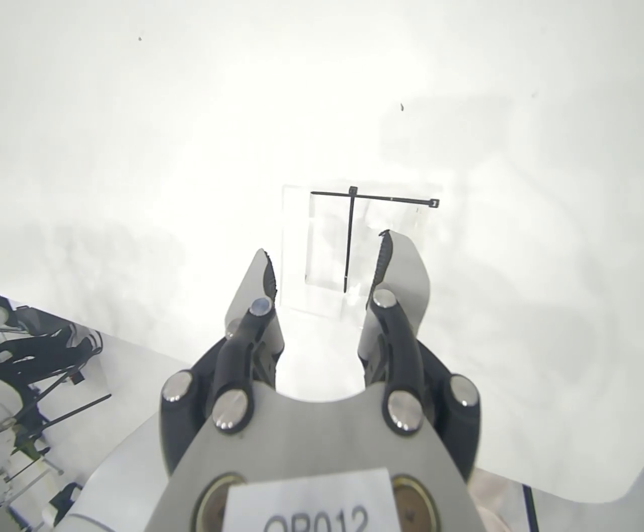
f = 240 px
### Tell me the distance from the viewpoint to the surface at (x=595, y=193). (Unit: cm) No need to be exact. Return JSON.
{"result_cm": 13}

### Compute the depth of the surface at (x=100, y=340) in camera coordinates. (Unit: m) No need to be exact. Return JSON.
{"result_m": 1.77}

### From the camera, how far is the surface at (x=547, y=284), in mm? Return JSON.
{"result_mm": 152}

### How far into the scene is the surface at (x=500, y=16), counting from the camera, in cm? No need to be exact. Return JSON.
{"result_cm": 13}

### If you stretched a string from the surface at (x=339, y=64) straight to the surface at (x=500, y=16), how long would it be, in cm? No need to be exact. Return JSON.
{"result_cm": 9}

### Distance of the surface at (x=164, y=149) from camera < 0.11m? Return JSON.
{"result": false}

